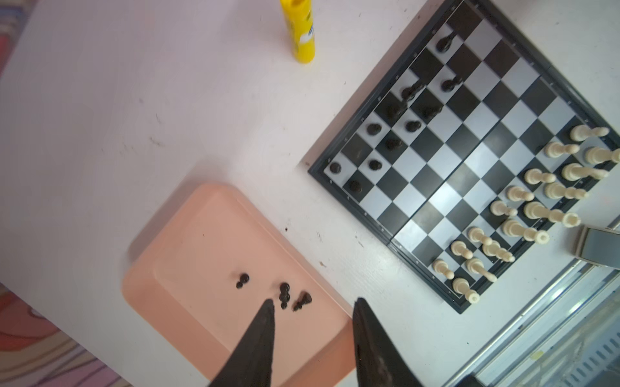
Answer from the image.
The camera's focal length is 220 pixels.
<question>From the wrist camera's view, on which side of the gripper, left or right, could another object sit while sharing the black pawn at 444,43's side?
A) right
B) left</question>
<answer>A</answer>
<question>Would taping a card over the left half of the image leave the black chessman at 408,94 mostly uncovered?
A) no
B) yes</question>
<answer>B</answer>
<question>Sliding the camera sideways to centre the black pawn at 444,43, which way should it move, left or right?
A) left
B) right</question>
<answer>B</answer>
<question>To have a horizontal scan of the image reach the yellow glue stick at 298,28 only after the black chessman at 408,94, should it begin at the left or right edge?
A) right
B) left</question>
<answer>A</answer>
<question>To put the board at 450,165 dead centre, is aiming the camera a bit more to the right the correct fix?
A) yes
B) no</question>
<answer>A</answer>
